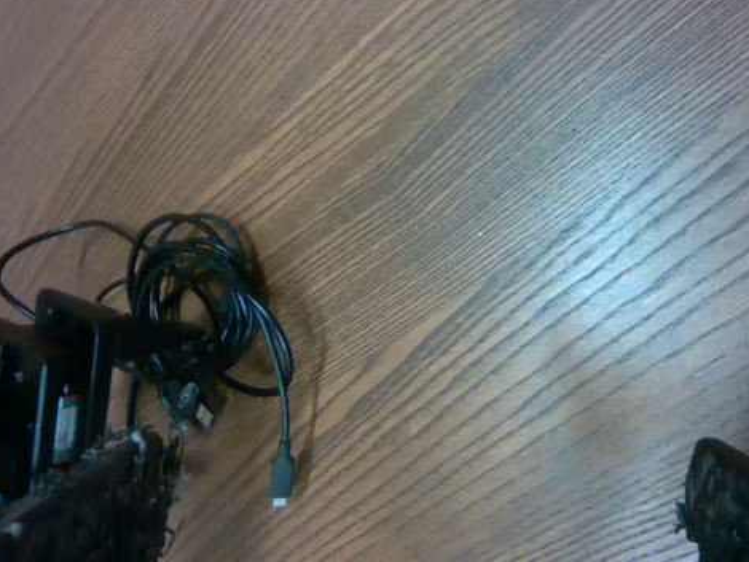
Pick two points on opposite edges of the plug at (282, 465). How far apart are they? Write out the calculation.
Actual size ≈ 4.0 cm
Edges: (282, 441), (282, 507)
Size in the image = 507 - 441 = 66 px
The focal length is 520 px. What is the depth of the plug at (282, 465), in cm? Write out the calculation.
Depth = focal length · actual size / size in the image = 520 · 4.0 / 66 = 31.5 cm
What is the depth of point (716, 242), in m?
0.218
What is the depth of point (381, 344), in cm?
28.5
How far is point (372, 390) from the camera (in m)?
0.286
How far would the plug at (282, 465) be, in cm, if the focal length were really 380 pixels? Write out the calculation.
Depth = focal length · actual size / size in the image = 380 · 4.0 / 66 = 23.0 cm
